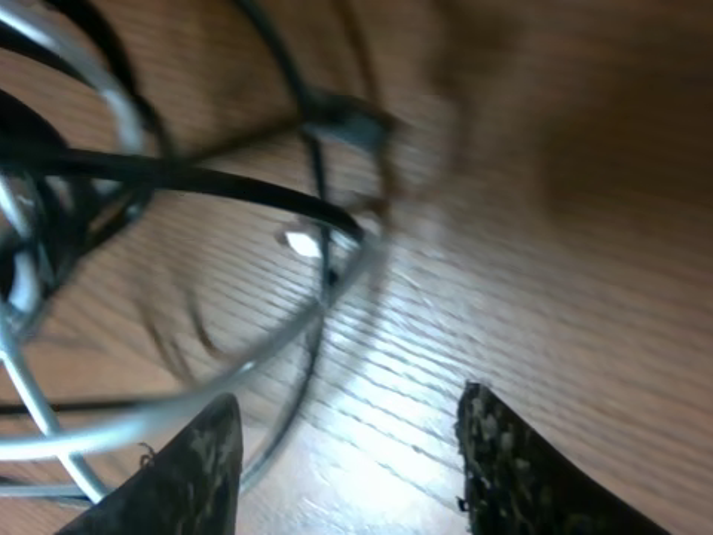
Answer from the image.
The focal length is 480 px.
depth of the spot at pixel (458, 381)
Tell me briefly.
Roughly 0.152 m.
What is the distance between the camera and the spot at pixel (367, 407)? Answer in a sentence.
It's 0.166 m away.
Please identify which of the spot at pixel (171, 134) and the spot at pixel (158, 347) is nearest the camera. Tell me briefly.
The spot at pixel (171, 134).
